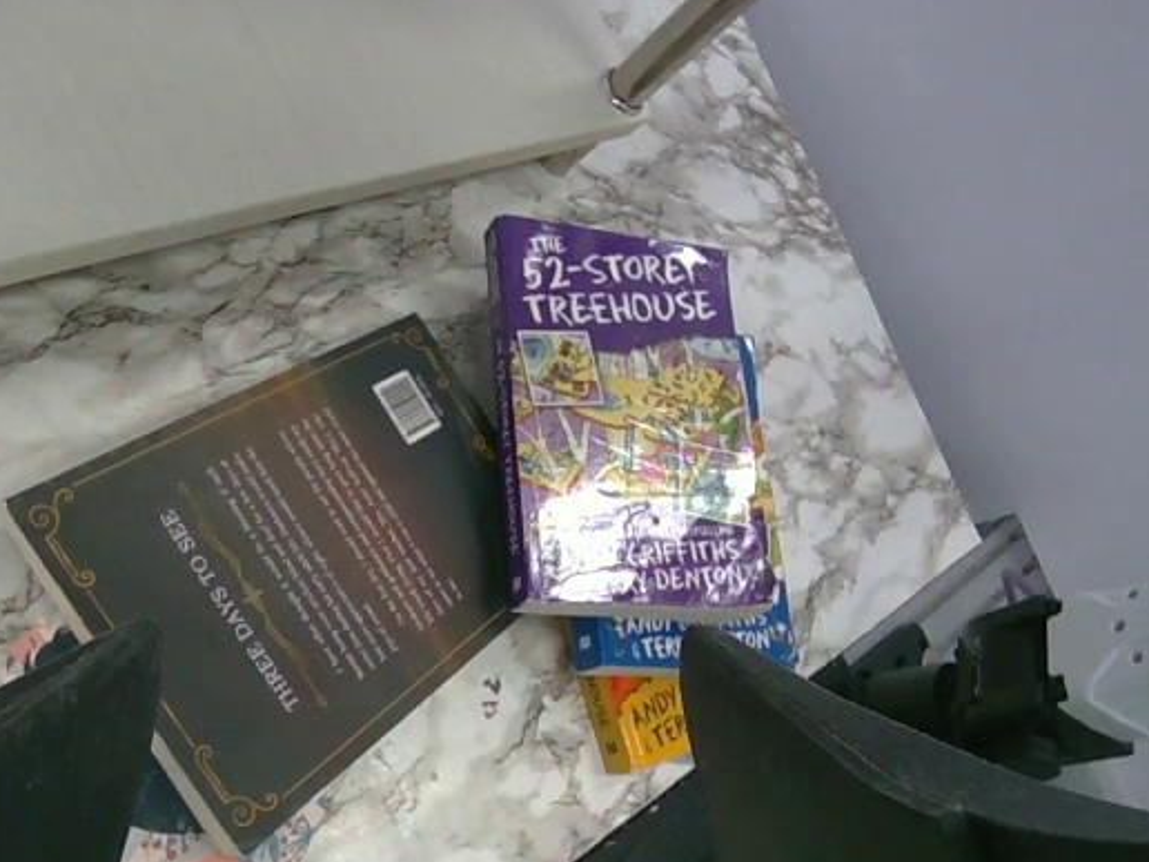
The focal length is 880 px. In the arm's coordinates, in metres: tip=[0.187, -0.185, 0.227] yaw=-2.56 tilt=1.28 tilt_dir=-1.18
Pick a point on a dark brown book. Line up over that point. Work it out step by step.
Dark brown book: at (306, 529)
Where the gripper would land: (126, 756)
Offset right in the image: about 0.052 m
Offset up in the image: about 0.089 m
Image right, in the arm's axes = (cos(yaw), sin(yaw)) = (cos(-2.56), sin(-2.56)) = (-0.836, -0.549)
Image up, in the arm's axes = (-sin(yaw), cos(yaw)) = (0.549, -0.836)
Move = offset right * image right + offset up * image up = 0.052 * (-0.836, -0.549) + 0.089 * (0.549, -0.836) = (0.005, -0.103) m
New position = tip + move = (0.187, -0.185) + (0.005, -0.103) = (0.192, -0.288) m
Distance to move = sqrt(0.005^2 + (-0.103)^2) = 0.103 m
Lined up to begin with (within 0.02 m)? 0.103 >= 0.02, so no
